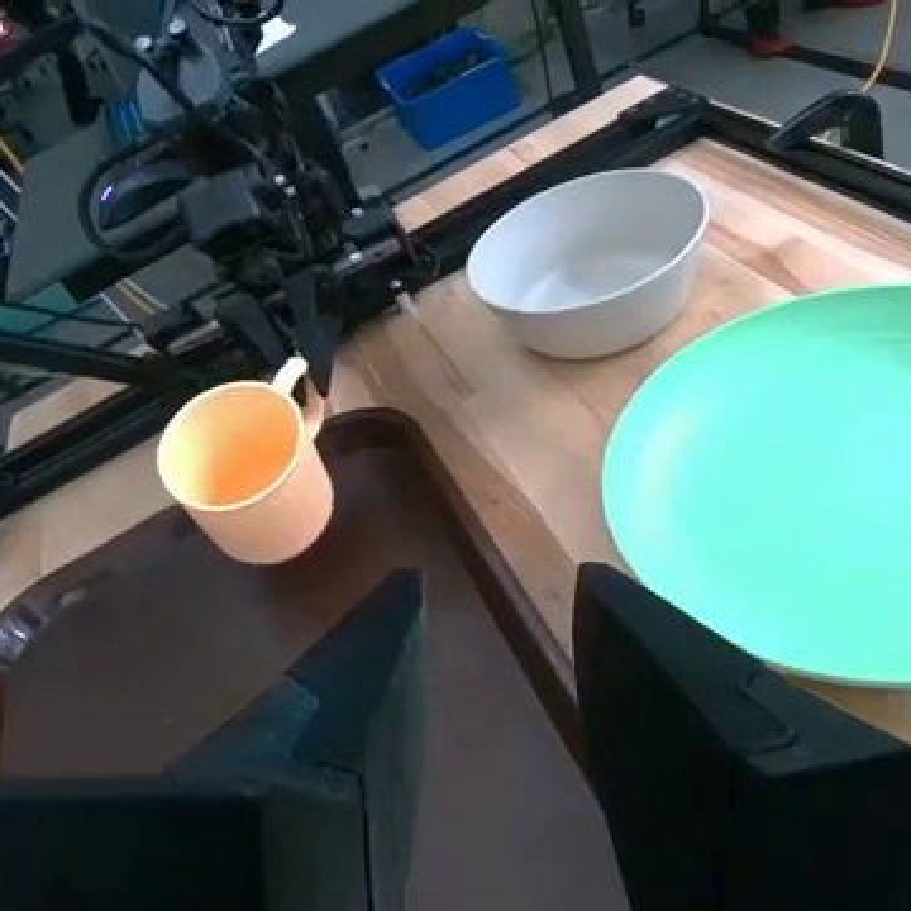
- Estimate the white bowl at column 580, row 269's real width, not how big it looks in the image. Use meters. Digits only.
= 0.160
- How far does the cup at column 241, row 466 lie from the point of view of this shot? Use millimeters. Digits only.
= 532
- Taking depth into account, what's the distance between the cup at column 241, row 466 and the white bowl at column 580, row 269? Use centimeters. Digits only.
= 31.0
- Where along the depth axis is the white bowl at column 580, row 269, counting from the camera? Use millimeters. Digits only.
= 645
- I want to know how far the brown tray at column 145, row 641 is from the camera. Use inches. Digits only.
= 21.3
